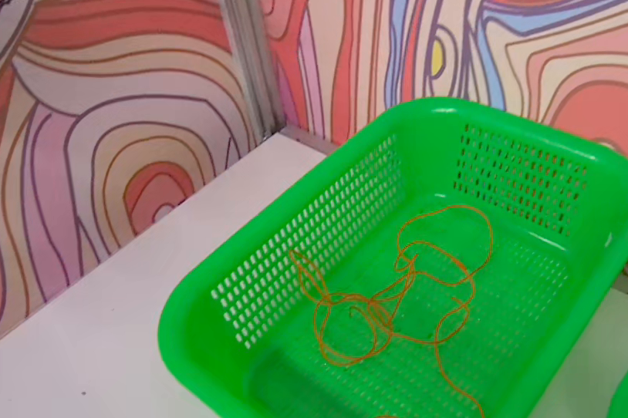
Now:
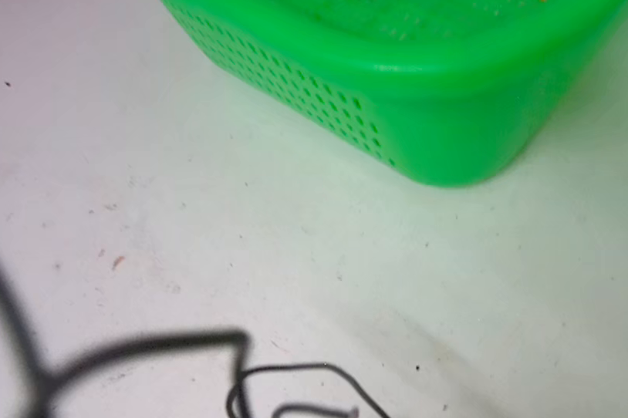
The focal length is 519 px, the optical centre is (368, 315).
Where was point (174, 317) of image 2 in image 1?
out of view
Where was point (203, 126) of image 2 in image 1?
out of view
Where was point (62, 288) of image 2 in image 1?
out of view
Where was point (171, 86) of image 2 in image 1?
[210, 413]
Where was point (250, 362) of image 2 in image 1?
out of view
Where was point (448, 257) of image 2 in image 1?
out of view
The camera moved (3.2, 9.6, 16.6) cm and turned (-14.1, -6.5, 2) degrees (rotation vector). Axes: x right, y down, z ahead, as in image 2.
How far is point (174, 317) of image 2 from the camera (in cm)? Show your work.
Match in image 1: out of view, so can't triangulate
Depth by eye ≈ 23.8 cm
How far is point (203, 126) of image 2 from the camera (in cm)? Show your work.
Match in image 1: out of view, so can't triangulate
Depth by eye ≈ 28.5 cm
